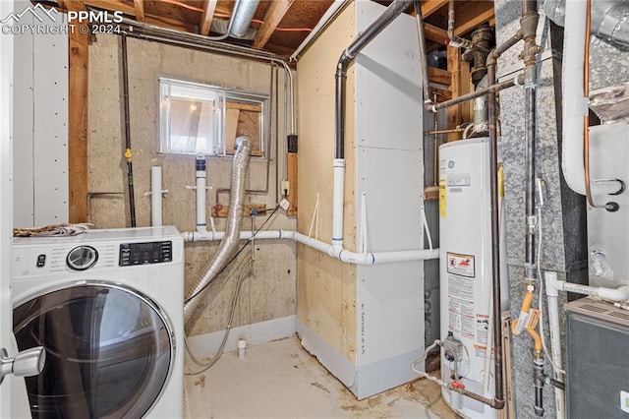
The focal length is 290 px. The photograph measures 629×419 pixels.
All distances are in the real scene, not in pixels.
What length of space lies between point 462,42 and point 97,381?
2.33 metres

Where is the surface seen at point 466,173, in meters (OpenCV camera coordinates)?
(0.82, -0.19, 1.56)

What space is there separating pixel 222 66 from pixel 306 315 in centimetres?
215

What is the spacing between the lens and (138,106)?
211 cm

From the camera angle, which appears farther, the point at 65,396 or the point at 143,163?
the point at 143,163

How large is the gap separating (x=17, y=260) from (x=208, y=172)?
51.8 inches

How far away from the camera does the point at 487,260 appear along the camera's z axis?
149 centimetres

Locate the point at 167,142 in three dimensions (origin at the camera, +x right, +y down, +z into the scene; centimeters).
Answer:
(-111, -51, 220)

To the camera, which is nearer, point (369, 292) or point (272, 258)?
point (369, 292)

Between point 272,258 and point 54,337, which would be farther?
point 272,258

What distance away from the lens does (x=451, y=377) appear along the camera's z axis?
1613 millimetres

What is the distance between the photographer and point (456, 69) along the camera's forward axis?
2.02 metres

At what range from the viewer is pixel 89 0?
73.7 inches

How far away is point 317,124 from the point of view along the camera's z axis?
218 cm

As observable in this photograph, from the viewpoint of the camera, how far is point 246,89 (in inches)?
95.5

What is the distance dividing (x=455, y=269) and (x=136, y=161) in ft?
7.36

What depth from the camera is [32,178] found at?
1.81 m

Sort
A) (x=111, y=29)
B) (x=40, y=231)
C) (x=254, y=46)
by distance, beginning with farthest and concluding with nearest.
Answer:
(x=254, y=46)
(x=111, y=29)
(x=40, y=231)

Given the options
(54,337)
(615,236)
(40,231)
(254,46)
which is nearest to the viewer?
(615,236)

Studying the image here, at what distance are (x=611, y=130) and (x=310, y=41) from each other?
195cm

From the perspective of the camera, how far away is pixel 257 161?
2467 millimetres

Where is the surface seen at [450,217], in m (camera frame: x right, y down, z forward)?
(0.78, 0.05, 1.67)

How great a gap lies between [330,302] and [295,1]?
2.04 meters
